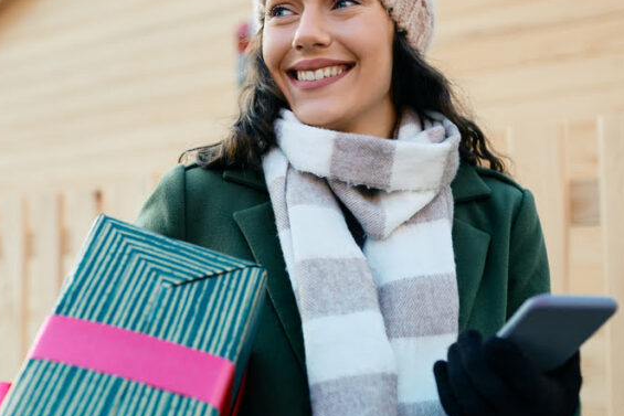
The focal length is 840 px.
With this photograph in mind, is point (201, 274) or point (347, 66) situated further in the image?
point (347, 66)

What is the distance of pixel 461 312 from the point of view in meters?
1.57

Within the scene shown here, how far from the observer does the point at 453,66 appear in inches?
183

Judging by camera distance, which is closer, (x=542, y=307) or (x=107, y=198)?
(x=542, y=307)

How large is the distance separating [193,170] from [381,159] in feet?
1.18

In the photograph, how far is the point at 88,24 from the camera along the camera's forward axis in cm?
666

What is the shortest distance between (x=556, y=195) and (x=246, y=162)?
969mm

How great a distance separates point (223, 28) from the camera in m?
5.74

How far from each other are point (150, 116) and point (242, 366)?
16.7 feet

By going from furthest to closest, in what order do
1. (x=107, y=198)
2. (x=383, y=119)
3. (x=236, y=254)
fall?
1. (x=107, y=198)
2. (x=383, y=119)
3. (x=236, y=254)

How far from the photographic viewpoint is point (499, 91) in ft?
14.7

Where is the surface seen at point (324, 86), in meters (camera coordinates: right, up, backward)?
(0.02, 0.23, -1.63)

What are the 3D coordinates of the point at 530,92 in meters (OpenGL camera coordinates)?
(1.10, 0.58, -4.36)

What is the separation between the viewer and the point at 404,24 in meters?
1.80

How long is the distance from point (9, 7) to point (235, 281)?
686 cm

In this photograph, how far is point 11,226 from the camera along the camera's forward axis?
320 centimetres

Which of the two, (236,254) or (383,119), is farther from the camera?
(383,119)

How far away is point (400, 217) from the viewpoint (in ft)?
5.26

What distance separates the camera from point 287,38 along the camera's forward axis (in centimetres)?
163

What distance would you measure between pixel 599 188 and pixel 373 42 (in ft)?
2.85

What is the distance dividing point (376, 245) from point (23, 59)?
244 inches

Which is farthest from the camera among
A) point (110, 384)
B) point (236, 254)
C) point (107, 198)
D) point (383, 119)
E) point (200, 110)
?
point (200, 110)

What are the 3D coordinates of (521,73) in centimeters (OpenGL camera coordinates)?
(106, 69, -440)
